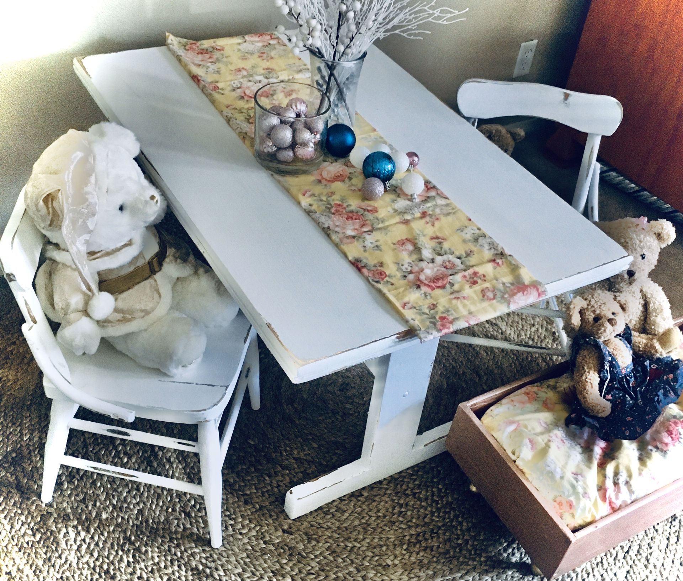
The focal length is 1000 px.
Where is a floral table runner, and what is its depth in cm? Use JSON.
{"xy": [363, 229], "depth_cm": 169.2}
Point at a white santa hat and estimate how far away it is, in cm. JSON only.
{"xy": [76, 196], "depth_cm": 160.9}
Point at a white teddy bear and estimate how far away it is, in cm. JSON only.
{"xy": [117, 256], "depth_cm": 173.6}
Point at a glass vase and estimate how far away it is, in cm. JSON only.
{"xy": [290, 127], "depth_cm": 173.9}
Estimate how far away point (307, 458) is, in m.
2.06
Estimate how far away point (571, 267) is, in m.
1.65
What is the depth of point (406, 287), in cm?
159.2
